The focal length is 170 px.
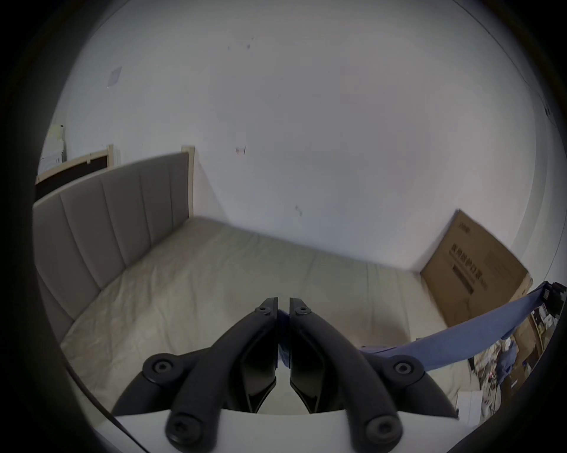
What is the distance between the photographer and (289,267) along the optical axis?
26.76 inches

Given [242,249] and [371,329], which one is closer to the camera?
[371,329]

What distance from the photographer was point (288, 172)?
2.381ft

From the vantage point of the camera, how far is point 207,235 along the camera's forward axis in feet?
2.422

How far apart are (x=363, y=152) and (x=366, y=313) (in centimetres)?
65.8

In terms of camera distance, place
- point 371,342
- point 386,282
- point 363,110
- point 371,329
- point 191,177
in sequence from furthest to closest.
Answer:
point 191,177
point 386,282
point 363,110
point 371,329
point 371,342

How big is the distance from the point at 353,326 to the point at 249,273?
418 mm

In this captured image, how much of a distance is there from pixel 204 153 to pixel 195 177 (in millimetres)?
154

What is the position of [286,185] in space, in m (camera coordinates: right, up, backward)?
(0.011, 0.193, -0.756)

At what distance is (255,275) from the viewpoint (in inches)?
23.69

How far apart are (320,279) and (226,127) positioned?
2.634ft

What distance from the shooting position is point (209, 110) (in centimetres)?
63.5

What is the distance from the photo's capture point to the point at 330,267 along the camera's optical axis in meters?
0.740

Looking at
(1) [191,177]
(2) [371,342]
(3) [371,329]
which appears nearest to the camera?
(2) [371,342]

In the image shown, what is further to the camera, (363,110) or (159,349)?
(363,110)

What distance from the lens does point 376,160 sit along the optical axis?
63.0 cm

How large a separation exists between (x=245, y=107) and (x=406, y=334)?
1167 mm

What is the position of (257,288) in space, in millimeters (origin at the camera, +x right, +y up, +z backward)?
(-91, -212, -545)

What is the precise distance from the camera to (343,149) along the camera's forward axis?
0.640m

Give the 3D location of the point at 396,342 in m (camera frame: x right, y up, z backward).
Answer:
(0.403, -0.413, -0.415)

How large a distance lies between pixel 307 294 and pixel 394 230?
0.563 metres

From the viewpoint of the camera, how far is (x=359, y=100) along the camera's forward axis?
52.4cm

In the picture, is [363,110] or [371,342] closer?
[371,342]
